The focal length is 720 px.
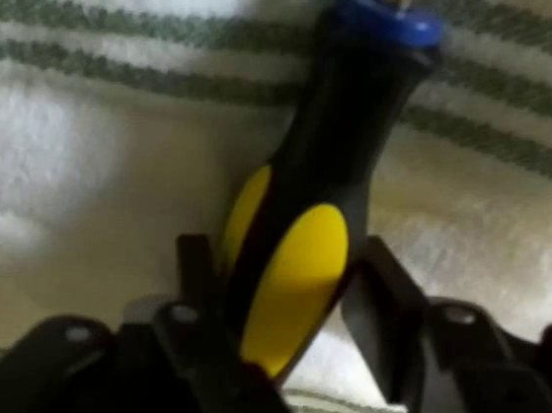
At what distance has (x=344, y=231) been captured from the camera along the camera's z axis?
0.519 feet

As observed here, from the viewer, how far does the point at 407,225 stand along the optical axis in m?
0.179

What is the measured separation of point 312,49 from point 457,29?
0.028m

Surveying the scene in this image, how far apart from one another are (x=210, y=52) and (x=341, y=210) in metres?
0.042

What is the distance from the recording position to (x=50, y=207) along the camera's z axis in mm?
160

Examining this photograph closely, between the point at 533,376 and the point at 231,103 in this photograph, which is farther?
the point at 231,103

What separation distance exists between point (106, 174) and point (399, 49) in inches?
2.60

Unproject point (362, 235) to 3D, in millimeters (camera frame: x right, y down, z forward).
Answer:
(18, 6, 163)

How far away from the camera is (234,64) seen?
0.483 feet

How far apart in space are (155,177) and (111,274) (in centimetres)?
3.1

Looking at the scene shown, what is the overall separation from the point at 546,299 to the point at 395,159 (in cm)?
5.7

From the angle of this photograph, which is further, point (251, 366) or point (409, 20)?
point (409, 20)

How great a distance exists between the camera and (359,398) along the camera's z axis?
8.42 inches

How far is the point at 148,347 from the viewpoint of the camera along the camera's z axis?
4.83 inches

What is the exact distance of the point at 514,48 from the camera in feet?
0.505

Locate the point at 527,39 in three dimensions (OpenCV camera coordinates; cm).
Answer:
(4.8, -3.3, 15.3)

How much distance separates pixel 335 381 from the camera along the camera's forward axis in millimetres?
209

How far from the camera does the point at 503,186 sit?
6.83 inches

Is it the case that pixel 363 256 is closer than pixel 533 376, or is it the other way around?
pixel 533 376

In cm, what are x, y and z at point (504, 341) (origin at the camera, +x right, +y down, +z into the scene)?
(3.7, 2.2, 12.9)

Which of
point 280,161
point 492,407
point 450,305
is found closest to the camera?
point 492,407

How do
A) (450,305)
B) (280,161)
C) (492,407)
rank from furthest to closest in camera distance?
(280,161)
(450,305)
(492,407)

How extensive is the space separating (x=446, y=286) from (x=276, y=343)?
0.047 meters
